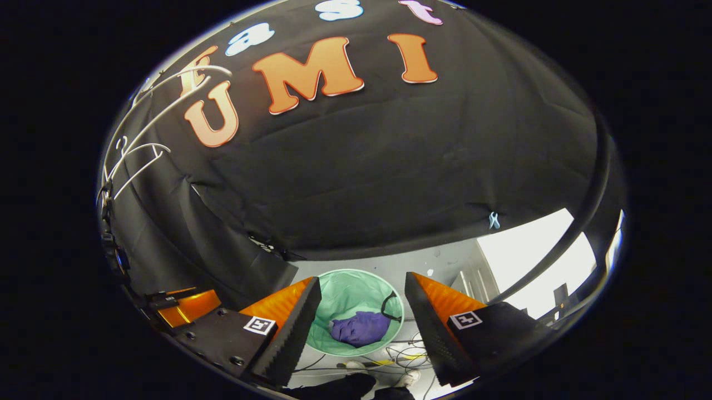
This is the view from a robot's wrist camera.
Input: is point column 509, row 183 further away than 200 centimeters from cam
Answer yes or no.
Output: no
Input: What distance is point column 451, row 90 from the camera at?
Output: The depth is 52.5 centimeters.
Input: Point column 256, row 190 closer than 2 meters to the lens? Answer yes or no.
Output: yes
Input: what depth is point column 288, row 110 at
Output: About 59.0 centimeters.
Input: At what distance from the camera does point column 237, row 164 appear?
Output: 73.4 centimeters from the camera.
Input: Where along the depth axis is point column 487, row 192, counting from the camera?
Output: 86.2 centimeters from the camera.
